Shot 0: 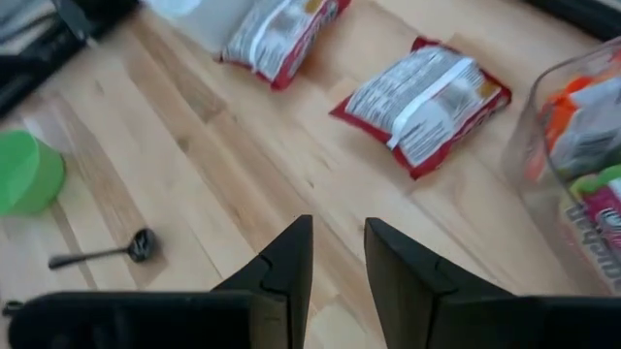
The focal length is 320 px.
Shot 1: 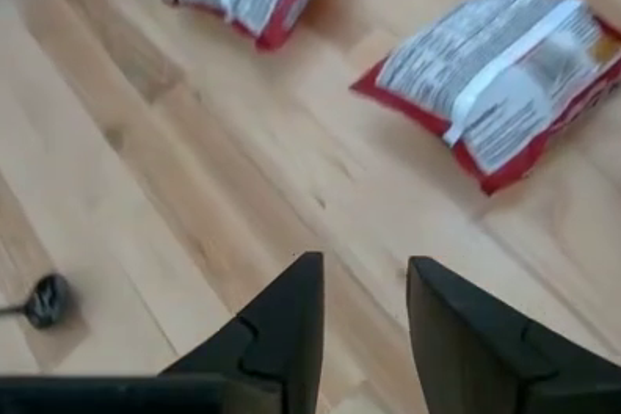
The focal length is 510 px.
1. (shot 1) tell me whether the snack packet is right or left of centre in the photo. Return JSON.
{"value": "right"}
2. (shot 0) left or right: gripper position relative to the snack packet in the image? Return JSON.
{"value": "left"}
